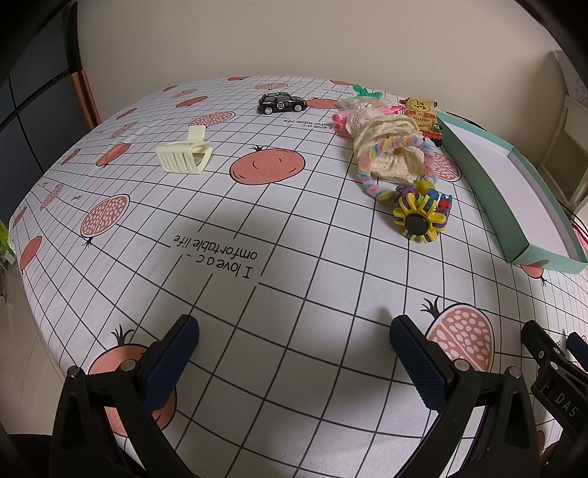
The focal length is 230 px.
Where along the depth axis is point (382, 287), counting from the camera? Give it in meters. 0.126 meters
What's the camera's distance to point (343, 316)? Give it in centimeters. 11.7 centimeters
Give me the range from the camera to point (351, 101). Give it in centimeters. 26.9 centimeters
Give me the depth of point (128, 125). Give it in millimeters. 347 millimeters
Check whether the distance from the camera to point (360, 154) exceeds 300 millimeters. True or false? false
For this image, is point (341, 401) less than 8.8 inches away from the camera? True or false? true
